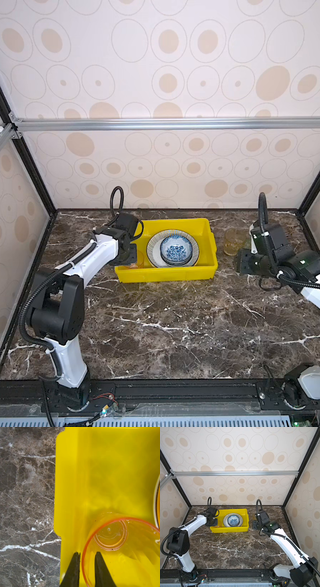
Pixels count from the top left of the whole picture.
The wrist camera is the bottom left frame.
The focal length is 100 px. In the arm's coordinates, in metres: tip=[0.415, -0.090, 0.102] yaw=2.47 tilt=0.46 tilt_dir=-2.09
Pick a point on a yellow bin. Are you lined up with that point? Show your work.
Yellow bin: pixel (77, 478)
Where the gripper would land: (89, 532)
Offset right in the image ≈ -0.007 m
Offset up in the image ≈ 0.073 m
Image right, in the arm's axes = (cos(yaw), sin(yaw)) = (cos(2.47), sin(2.47)) = (-0.783, 0.622)
Image up, in the arm's axes = (-sin(yaw), cos(yaw)) = (-0.622, -0.783)
Move = offset right * image right + offset up * image up = -0.007 * (-0.783, 0.622) + 0.073 * (-0.622, -0.783) = (-0.040, -0.062) m
Goal = tip + move = (0.415, -0.090) + (-0.040, -0.062) = (0.375, -0.152) m
Distance to move = sqrt((-0.040)^2 + (-0.062)^2) = 0.074 m
Lined up (within 0.02 m)? 0.074 >= 0.02, so no
